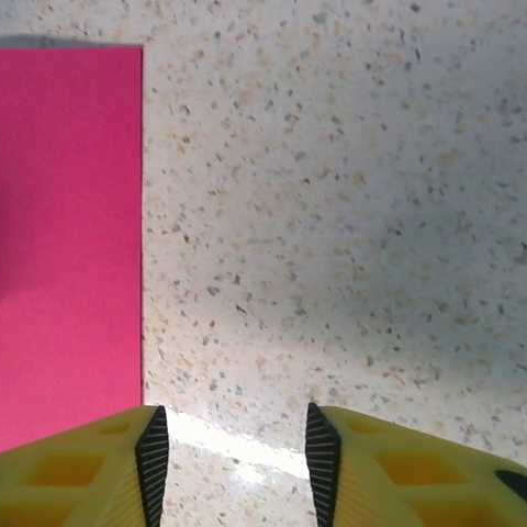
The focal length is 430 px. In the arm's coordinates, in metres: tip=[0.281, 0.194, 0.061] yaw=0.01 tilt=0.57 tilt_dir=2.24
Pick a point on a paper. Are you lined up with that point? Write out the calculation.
Paper: pixel (43, 123)
Spot straight below the gripper: (297, 368)
Offset right in the image ≈ -0.101 m
Offset up in the image ≈ 0.092 m
Image right, in the arm's axes = (cos(yaw), sin(yaw)) = (cos(0.01), sin(0.01)) = (1.000, 0.010)
Image up, in the arm's axes = (-sin(yaw), cos(yaw)) = (-0.010, 1.000)
Move = offset right * image right + offset up * image up = -0.101 * (1.000, 0.010) + 0.092 * (-0.010, 1.000) = (-0.102, 0.091) m
Target = tip + move = (0.281, 0.194) + (-0.102, 0.091) = (0.179, 0.285) m
Distance to move = sqrt((-0.102)^2 + 0.091^2) = 0.137 m
Lined up (within 0.02 m)? 0.137 >= 0.02, so no
